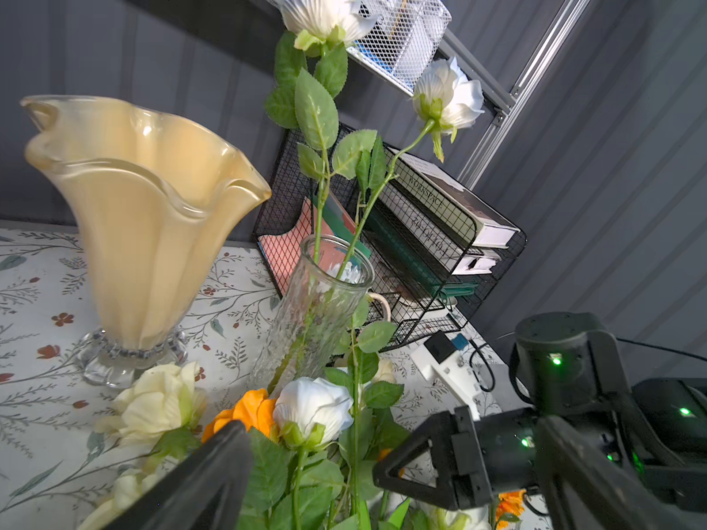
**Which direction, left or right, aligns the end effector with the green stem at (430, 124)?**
Right.

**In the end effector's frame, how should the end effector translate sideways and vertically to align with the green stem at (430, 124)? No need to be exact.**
Right 4cm; up 7cm.

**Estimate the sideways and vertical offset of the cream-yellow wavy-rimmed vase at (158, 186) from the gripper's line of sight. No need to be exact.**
Left 14cm; up 5cm.

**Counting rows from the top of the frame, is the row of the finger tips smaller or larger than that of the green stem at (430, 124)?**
Larger.

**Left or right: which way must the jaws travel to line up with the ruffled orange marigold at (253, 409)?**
Left.

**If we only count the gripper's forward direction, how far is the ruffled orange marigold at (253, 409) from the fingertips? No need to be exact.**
13cm.

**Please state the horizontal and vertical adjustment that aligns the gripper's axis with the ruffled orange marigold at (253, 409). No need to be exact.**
Left 13cm; down 15cm.

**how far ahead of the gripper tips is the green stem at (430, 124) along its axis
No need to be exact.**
29cm.

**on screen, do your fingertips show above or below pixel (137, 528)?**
Above.

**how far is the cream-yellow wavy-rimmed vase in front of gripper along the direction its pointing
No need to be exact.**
13cm.

